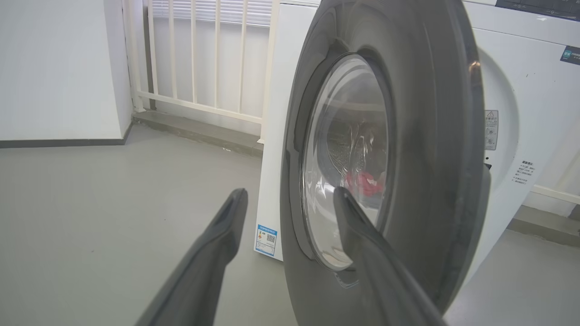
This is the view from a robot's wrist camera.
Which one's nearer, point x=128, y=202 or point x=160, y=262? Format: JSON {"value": "point x=160, y=262"}
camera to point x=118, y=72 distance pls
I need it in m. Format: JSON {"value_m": 1.36}
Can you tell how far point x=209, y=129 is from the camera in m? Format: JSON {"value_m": 1.63}
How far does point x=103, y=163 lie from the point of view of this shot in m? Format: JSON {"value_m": 1.19}
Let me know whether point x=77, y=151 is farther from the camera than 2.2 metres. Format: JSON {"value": false}
